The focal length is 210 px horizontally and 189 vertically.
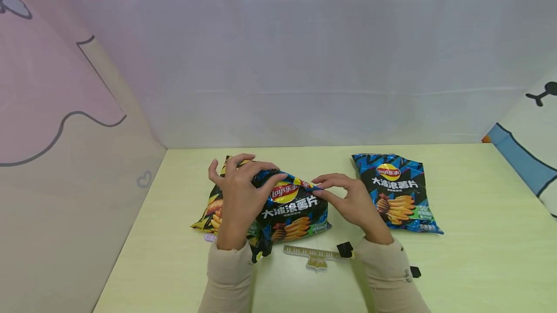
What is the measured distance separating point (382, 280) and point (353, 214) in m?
0.119

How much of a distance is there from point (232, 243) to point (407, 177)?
0.452 meters

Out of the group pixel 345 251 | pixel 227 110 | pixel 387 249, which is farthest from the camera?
pixel 227 110

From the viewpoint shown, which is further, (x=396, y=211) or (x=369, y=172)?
(x=369, y=172)

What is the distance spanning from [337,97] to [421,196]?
13.48 inches

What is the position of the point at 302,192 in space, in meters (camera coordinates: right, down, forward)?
(0.044, 0.078, 0.405)

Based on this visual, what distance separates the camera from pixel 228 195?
324 mm

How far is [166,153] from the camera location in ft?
2.116

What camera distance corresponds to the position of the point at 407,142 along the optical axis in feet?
1.998

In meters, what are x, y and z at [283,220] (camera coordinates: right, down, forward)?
(0.007, 0.143, 0.416)

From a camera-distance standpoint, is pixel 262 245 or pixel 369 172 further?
pixel 369 172

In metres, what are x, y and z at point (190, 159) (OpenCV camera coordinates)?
(-0.271, 0.011, 0.633)

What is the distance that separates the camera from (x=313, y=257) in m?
0.438

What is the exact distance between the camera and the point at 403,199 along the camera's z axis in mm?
478

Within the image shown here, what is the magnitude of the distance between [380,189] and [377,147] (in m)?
0.174

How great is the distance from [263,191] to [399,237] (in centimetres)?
34.1

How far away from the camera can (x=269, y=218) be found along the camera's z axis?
40.8cm

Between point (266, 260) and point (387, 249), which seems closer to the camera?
point (387, 249)

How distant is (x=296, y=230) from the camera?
0.434m

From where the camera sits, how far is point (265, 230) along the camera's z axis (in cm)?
42.1

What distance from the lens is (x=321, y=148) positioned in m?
0.633

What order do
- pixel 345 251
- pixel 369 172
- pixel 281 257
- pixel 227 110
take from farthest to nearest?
pixel 227 110 > pixel 369 172 > pixel 281 257 > pixel 345 251

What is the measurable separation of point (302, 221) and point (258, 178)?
0.145 meters
